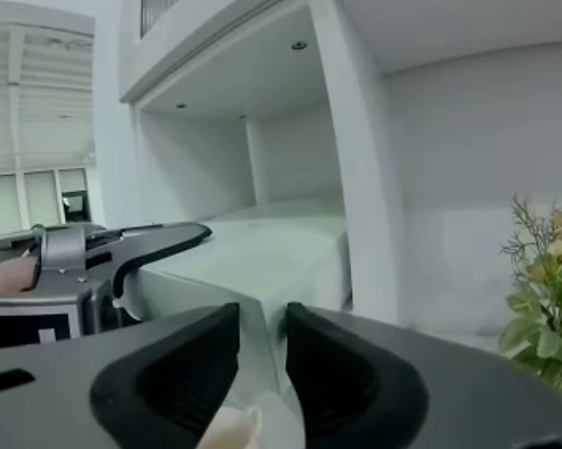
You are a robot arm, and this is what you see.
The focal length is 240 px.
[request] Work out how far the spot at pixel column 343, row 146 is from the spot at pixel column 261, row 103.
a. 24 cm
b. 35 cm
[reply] a
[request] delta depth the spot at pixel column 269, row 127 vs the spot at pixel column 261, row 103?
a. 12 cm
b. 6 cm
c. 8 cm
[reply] c
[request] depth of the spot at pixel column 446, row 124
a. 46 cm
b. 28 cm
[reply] b
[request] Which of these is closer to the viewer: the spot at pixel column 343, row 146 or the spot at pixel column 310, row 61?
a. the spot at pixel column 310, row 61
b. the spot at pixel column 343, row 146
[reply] b
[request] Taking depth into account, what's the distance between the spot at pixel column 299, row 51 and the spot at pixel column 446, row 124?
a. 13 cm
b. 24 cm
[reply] b
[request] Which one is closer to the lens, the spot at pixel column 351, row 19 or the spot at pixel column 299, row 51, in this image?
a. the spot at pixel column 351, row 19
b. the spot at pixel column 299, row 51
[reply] a
